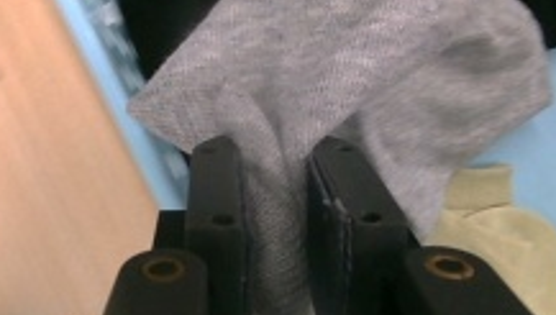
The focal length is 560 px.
Q1. Tell me the distance from the viewpoint to the point at (x=144, y=300). Measure in centimeters. Digits only.
A1. 6.4

Q2. So how much further back is the point at (x=488, y=190) than the point at (x=262, y=131), then, in centimeters? Digits only.
A2. 12.4

Q3. For this image, is the camera closer to the point at (x=114, y=55) or not, when compared with the point at (x=339, y=113)? Return a boolean.
A3. false

Q4. I need to know if the point at (x=313, y=272) is closer than 7.2 cm to the camera. Return a boolean.
A4. false

Q5. How far is the point at (x=541, y=185) from me, looking through this camera, in centimeters? Digits only.
A5. 24.2

